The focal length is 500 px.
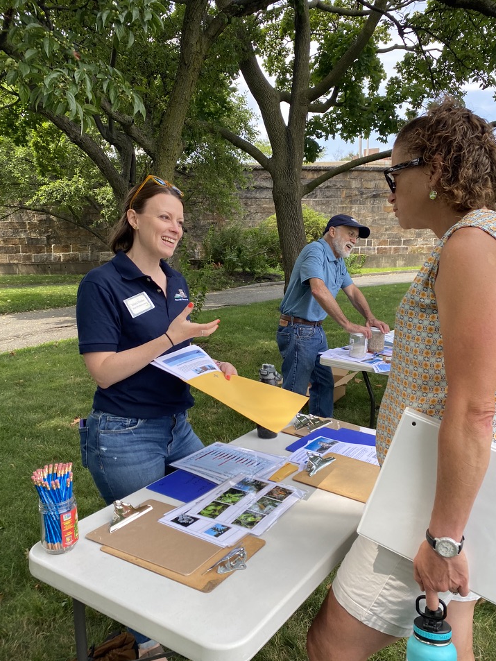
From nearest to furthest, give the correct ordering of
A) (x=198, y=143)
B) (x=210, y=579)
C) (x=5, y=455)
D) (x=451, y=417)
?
1. (x=451, y=417)
2. (x=210, y=579)
3. (x=5, y=455)
4. (x=198, y=143)

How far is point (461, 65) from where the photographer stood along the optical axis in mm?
7506

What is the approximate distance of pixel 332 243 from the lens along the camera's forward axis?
4092 mm

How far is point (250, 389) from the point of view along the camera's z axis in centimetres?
189

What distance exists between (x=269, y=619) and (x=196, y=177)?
10.3 meters

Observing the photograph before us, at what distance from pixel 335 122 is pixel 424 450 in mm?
7587

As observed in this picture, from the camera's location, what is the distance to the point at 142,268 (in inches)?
81.1

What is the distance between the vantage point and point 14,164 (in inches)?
516

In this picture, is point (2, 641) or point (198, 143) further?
point (198, 143)

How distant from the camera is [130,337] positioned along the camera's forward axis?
1.94m

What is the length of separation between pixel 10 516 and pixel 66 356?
402 cm

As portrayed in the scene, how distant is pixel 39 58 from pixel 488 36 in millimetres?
6652

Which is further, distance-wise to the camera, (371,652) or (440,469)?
(371,652)

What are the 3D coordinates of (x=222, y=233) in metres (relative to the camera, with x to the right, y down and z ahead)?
(-0.72, -2.73, 14.12)

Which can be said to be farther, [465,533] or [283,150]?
[283,150]

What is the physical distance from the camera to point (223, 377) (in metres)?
1.95

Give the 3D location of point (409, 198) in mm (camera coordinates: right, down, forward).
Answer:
(428, -351, 1328)

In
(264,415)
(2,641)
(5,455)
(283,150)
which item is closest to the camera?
(264,415)

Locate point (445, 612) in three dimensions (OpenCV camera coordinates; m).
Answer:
(0.46, 0.66, 1.16)

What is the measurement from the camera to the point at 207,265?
26.0 feet

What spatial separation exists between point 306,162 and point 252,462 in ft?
23.5

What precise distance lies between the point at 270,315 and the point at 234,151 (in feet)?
12.9

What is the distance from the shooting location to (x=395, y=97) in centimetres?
744
